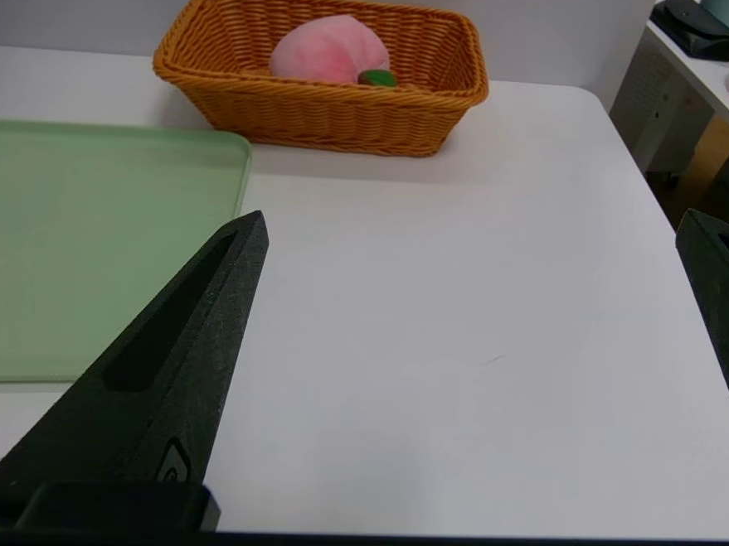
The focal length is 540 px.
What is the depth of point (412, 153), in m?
0.537
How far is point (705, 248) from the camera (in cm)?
10.8
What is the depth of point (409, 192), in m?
0.503
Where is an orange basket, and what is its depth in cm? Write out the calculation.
Position in the image: (351, 118)
Edges: (154, 55), (488, 89)
Span in pixels = √((488 - 154)² + (89 - 55)²) = 336 px
True span ≈ 28.9 cm
Depth = focal length × true span / span in pixels = 540 × 28.9 / 336 = 46.4 cm
